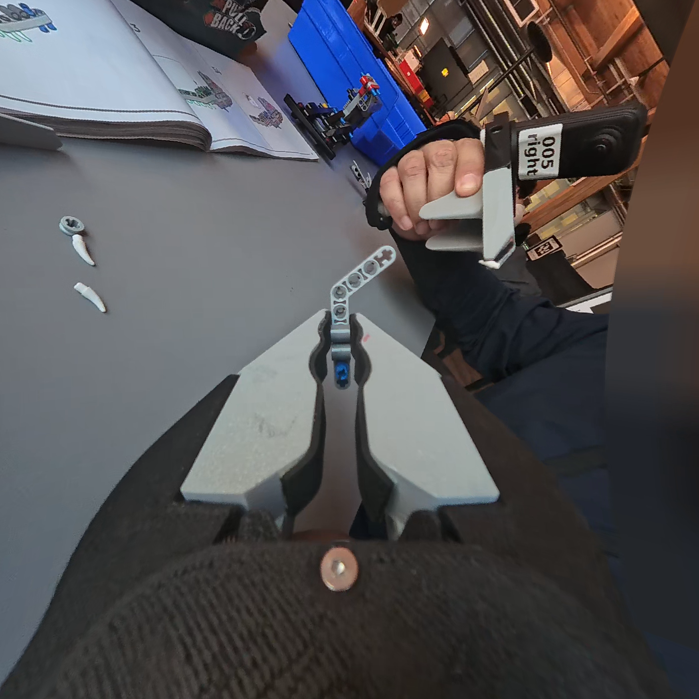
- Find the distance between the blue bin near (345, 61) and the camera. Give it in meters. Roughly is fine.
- About 0.53 m.
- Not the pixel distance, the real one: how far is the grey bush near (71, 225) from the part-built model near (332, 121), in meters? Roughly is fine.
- About 0.41 m.
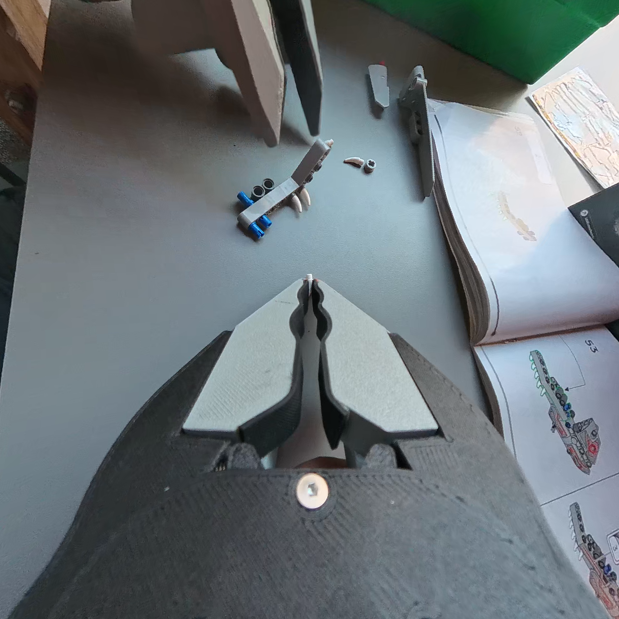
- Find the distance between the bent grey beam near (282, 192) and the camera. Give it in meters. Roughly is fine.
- About 0.16 m.
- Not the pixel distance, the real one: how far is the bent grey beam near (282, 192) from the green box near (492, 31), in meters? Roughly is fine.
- About 0.24 m.
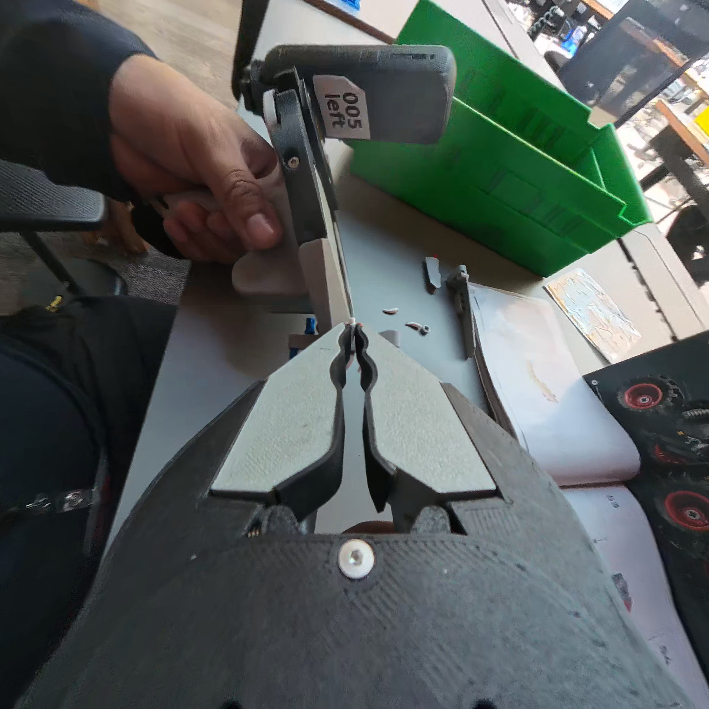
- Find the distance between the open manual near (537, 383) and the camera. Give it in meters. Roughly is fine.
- About 0.26 m.
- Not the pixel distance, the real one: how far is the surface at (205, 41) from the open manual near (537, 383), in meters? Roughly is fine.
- About 2.51 m.
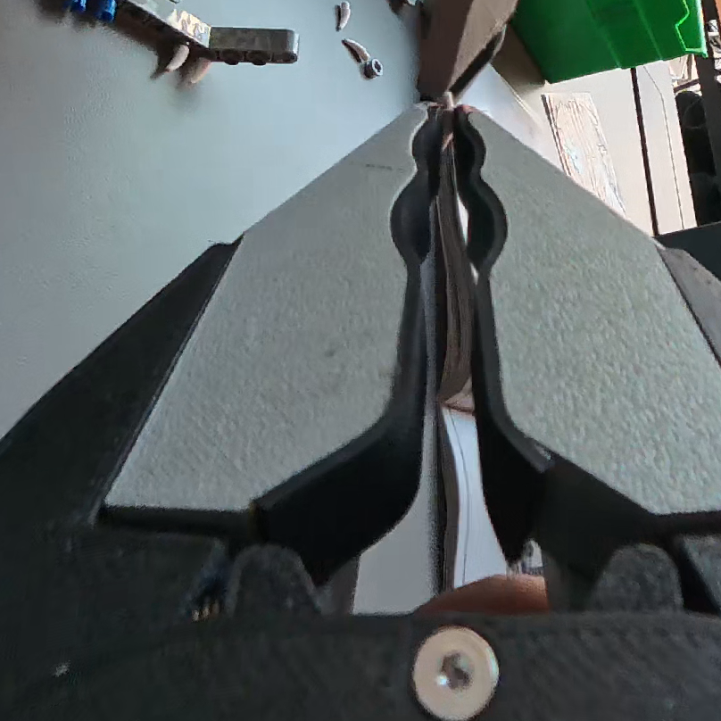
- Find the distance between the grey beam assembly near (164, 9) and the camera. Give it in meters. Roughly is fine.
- About 0.19 m.
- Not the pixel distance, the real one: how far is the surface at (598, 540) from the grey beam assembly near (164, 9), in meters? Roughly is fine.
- About 0.18 m.
